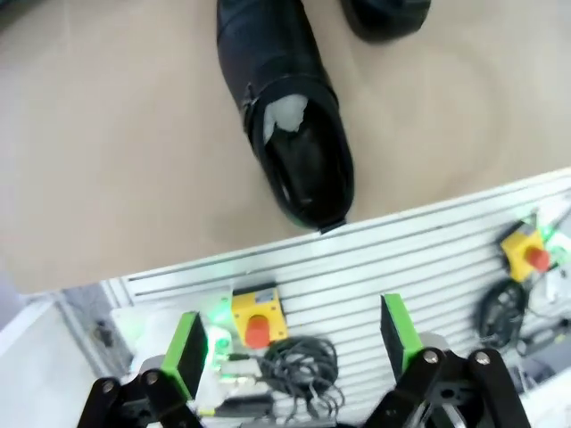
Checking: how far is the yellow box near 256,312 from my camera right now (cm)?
About 47.3 cm.
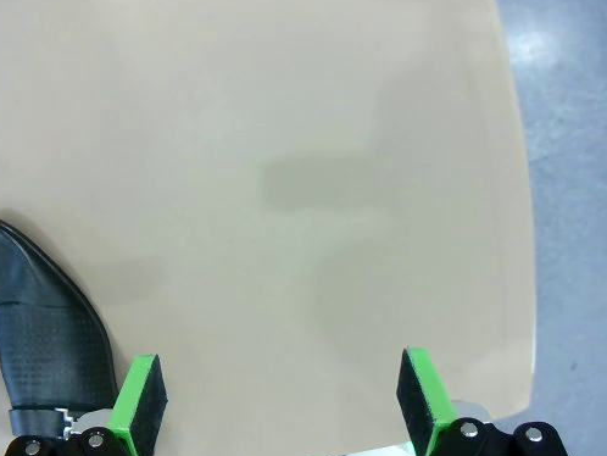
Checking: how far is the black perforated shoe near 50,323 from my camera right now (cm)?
About 28.5 cm.
